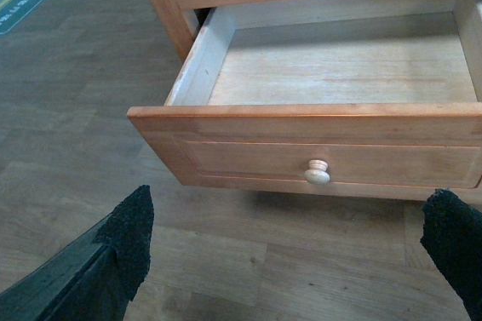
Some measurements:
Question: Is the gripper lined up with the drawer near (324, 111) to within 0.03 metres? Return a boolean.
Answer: False

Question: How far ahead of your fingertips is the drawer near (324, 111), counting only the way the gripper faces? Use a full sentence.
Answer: The forward distance from the fingertips along the tool axis to the drawer near (324, 111) is 16.3 centimetres.

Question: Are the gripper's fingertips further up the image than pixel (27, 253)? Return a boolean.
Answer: True.

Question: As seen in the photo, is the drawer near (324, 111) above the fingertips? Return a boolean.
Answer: True.

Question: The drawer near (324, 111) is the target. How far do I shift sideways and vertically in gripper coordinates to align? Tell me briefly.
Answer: Shift 4.6 centimetres to the right and 5.9 centimetres down.

